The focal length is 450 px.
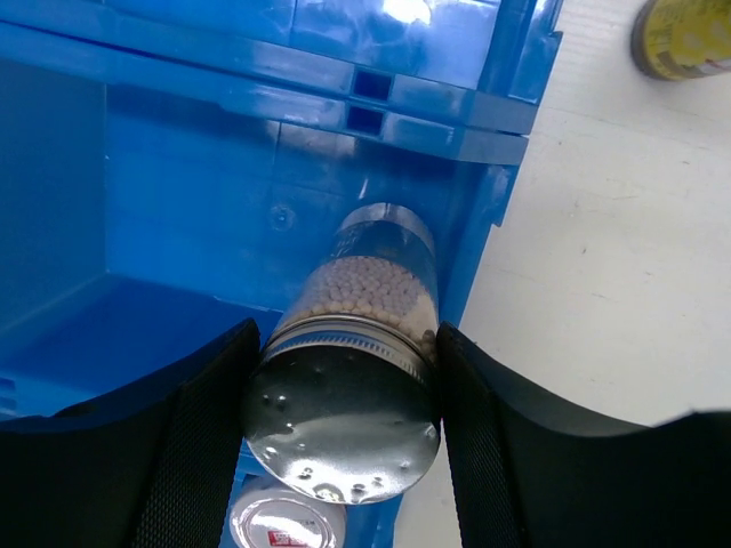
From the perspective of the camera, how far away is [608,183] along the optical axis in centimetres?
24.6

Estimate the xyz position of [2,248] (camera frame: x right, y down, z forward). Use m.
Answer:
(-0.170, -0.015, 0.207)

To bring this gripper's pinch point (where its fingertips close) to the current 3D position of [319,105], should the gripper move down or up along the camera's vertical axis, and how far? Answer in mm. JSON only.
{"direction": "up", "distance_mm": 72}

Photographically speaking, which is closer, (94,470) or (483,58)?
(94,470)

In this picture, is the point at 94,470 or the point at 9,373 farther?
the point at 9,373

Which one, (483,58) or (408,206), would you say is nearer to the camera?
(483,58)

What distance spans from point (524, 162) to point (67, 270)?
0.868ft

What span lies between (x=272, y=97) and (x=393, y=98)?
0.038 meters

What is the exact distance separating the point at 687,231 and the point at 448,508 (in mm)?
254

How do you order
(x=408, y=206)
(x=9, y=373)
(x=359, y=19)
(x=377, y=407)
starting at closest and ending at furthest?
(x=377, y=407) < (x=9, y=373) < (x=359, y=19) < (x=408, y=206)

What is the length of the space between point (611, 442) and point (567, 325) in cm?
25.3

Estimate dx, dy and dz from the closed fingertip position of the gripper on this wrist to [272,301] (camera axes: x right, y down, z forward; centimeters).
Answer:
(-5.4, -0.3, 14.0)

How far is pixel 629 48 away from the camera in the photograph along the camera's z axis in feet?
0.727

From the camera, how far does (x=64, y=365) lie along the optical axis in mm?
208

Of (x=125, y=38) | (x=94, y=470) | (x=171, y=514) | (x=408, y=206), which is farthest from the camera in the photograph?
(x=408, y=206)

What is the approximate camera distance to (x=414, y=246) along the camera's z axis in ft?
0.648

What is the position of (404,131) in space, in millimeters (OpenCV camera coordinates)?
(12, -48, 142)

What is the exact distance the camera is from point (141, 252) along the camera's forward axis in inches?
11.19

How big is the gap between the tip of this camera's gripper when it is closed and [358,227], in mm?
72

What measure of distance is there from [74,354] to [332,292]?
0.160 metres

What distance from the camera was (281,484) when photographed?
0.223m

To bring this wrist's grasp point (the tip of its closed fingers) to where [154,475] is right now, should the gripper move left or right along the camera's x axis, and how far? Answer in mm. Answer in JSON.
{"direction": "left", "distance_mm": 32}

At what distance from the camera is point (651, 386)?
28.8 centimetres

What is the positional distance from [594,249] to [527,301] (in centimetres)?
4.9

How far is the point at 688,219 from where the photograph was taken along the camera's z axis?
9.78 inches

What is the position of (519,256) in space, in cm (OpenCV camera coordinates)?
(9.1, -1.5, 26.5)

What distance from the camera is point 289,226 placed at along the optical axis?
0.885ft
